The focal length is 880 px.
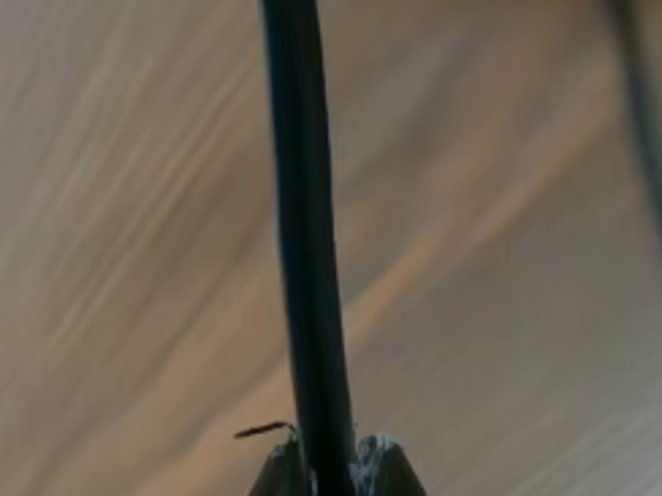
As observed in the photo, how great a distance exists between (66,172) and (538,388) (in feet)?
0.574

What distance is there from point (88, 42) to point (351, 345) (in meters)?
0.134

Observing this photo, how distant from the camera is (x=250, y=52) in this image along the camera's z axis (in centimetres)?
25.1

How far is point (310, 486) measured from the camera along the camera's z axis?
0.085 m

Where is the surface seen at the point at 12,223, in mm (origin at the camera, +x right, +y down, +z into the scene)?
(-117, -9, 321)

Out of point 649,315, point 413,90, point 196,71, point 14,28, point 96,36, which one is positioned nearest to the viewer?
point 649,315

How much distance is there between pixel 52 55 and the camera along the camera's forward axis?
29.7cm

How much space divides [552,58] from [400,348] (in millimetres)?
85

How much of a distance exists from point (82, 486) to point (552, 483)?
17.5 centimetres

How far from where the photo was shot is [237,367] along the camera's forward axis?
0.885 feet

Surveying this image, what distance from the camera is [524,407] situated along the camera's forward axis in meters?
0.221

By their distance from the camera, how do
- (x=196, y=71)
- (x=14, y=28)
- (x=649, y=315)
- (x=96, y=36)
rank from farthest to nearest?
(x=14, y=28) > (x=96, y=36) > (x=196, y=71) > (x=649, y=315)

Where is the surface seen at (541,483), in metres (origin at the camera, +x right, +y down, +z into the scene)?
(0.052, 0.058, 0.221)

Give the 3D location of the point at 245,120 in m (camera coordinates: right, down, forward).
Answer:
(-0.025, -0.037, 0.255)

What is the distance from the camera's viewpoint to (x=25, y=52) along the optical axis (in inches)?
11.98

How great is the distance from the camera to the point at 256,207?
258 millimetres

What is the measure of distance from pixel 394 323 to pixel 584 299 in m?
0.052

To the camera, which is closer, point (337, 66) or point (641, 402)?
point (641, 402)

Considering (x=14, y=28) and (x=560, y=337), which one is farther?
(x=14, y=28)

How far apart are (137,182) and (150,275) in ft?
0.099

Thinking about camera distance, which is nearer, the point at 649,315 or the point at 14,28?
the point at 649,315

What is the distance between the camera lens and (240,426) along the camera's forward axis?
0.272 m

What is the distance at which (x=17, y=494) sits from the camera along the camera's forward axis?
339 millimetres
